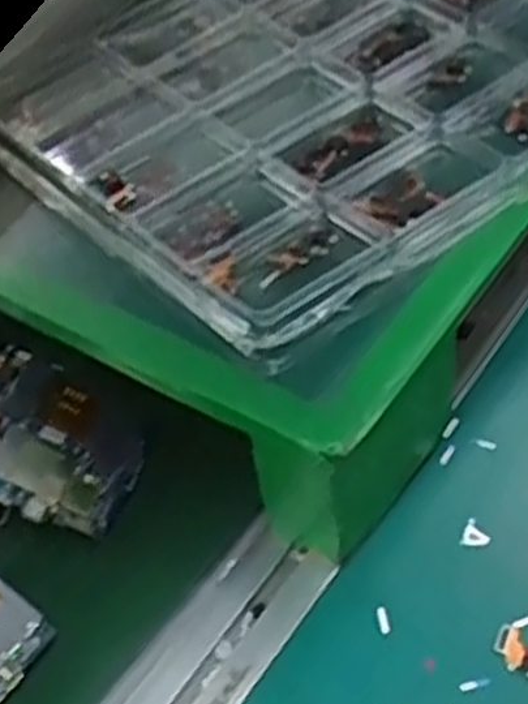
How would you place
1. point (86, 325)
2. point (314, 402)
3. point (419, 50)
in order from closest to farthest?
point (314, 402)
point (86, 325)
point (419, 50)

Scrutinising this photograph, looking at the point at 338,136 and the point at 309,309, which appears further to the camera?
the point at 338,136

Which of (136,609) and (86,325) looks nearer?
(86,325)

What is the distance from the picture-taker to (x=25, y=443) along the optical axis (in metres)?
0.457

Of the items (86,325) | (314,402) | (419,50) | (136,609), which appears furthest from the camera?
(419,50)

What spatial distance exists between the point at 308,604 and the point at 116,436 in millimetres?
120

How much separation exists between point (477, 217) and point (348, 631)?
0.180 meters

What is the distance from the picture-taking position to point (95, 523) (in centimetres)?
44.7

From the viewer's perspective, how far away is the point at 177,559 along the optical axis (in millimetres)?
478

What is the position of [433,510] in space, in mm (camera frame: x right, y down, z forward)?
(75, 70, 450)

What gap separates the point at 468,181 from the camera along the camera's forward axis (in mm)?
452

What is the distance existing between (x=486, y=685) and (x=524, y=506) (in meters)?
0.086

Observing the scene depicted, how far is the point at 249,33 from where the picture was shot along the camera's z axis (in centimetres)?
54.7

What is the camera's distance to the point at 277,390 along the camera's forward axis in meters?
0.389

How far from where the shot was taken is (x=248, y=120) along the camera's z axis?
51.2cm

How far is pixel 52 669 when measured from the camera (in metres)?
0.458

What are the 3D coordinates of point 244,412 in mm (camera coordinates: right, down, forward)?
(-7, 23, 387)

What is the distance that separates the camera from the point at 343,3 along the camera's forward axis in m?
0.557

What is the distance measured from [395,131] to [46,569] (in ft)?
0.830

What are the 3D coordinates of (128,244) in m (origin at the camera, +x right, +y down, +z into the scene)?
(-0.055, -0.043, 0.433)

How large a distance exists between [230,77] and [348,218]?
0.135 metres

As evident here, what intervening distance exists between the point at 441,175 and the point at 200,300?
0.124 m

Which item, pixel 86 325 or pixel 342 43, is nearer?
pixel 86 325
